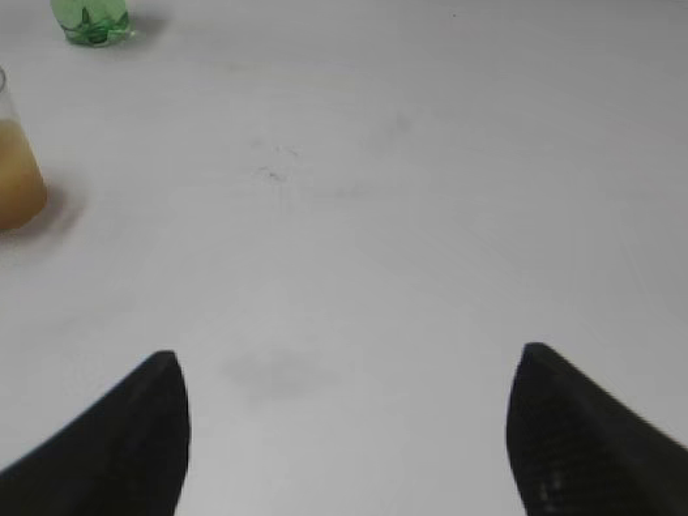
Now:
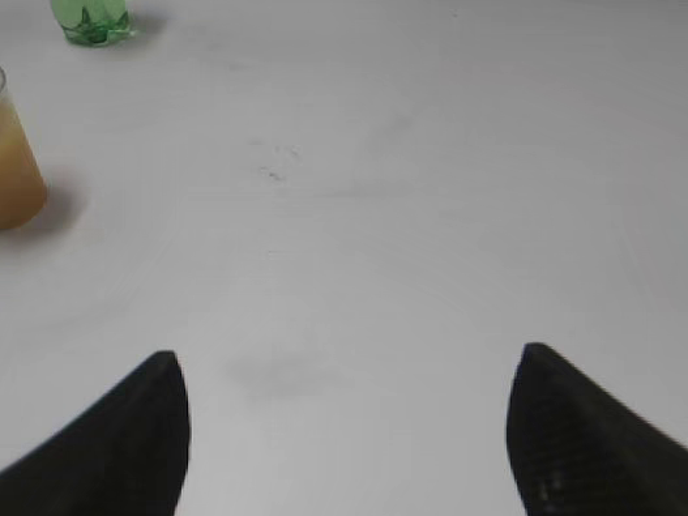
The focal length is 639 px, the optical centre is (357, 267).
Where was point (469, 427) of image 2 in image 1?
[468, 428]
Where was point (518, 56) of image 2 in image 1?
[518, 57]
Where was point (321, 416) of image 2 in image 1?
[321, 416]
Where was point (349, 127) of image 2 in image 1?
[349, 127]
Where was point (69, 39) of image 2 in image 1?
[70, 39]
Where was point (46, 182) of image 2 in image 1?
[46, 181]
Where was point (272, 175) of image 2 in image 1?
[272, 176]
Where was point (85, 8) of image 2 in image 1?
[85, 8]
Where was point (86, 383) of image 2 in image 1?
[87, 383]
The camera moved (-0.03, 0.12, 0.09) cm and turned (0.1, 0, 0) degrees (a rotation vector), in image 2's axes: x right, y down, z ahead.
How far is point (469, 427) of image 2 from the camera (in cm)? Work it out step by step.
Same point in image 1: (468, 428)
Lens distortion: small
With the camera's turn undone = (468, 428) rotated by (-0.1, 0, 0) degrees = (468, 429)
Parallax in y = 429 - 427 = 2 px, too small to triangulate
Estimated depth ≈ 33.7 cm
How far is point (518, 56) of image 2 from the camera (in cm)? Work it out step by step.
Same point in image 1: (518, 57)
Lens distortion: small
With the camera's turn undone = (518, 57) rotated by (-0.1, 0, 0) degrees = (518, 58)
Parallax in y = 58 - 56 = 2 px, too small to triangulate
Estimated depth ≈ 54.9 cm
